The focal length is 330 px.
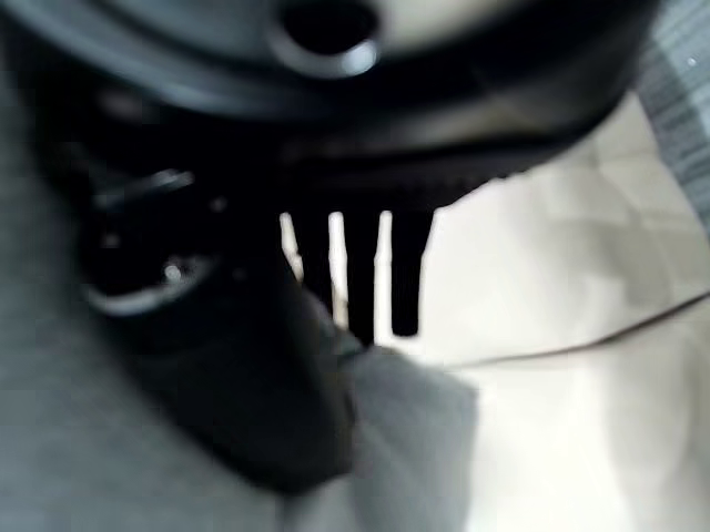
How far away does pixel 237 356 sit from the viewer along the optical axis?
69 mm

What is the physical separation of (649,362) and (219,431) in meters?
0.461

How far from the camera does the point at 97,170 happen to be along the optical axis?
0.187 feet

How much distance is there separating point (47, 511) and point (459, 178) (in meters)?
0.095

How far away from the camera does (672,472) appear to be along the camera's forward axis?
34.5 centimetres

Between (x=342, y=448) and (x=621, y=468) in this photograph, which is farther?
(x=621, y=468)

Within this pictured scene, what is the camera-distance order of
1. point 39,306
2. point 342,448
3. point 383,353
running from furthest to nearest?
point 383,353 > point 342,448 > point 39,306

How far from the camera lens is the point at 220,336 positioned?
65 millimetres

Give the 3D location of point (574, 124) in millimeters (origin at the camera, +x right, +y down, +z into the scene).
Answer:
(40, -28, 60)

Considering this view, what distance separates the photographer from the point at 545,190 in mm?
407

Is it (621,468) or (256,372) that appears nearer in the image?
(256,372)

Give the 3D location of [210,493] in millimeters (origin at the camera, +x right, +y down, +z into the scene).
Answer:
(-33, 50, 78)

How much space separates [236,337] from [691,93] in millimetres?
763

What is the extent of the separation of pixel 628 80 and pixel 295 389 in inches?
3.68

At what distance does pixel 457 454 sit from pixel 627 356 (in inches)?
14.13

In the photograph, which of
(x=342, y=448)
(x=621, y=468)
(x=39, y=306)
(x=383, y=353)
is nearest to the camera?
(x=39, y=306)

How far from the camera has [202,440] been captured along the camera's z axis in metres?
0.076

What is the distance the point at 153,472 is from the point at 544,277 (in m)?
0.439

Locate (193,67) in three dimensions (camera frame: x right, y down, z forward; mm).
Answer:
(-20, -27, 43)

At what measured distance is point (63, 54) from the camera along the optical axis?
4.2 centimetres

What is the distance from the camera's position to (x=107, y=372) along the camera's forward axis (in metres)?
0.062

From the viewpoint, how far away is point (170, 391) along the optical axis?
69 mm

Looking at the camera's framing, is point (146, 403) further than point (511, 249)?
No
